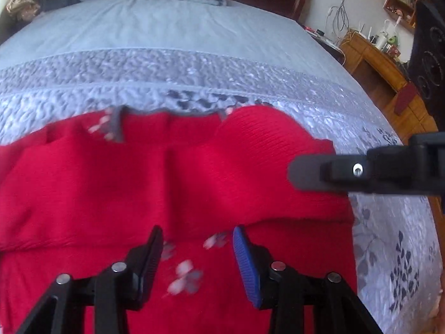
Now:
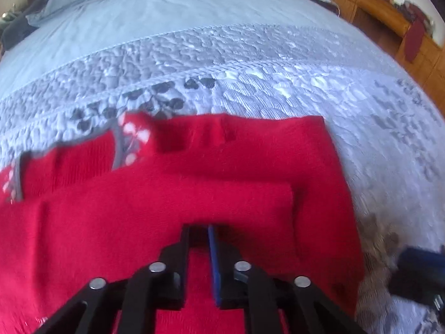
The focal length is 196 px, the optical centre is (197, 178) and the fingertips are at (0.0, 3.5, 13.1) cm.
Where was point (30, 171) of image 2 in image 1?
[132, 122]
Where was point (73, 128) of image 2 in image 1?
[171, 103]
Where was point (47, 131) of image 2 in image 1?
[142, 97]
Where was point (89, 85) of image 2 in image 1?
[177, 75]
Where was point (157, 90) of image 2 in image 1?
[237, 99]
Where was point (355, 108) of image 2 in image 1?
[347, 142]
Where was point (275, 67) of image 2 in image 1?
[304, 106]
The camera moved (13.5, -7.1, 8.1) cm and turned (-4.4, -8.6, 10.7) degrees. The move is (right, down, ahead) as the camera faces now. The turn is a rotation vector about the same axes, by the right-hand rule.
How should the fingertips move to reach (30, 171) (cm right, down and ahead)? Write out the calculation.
Match in image 1: (132, 122)
Lens distortion: too large to triangulate
Estimated depth ≈ 16.9 cm
Right of the camera ≈ -20.0 cm
Down from the camera ≈ -0.9 cm
Offset = (right, down, depth) - fingertips = (-20.0, -0.9, 16.9) - (0.0, 3.5, 13.1) = (-20.0, -4.4, 3.8) cm
Between the fingers? no
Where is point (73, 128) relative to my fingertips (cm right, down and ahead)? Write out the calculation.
Match in image 1: (171, 103)
Lens distortion: too large to triangulate
Estimated depth ≈ 20.0 cm
Right of the camera ≈ -15.4 cm
Down from the camera ≈ -6.2 cm
Offset = (right, down, depth) - fingertips = (-15.4, -6.2, 20.0) - (0.0, 3.5, 13.1) = (-15.4, -9.7, 6.9) cm
Between the fingers? no
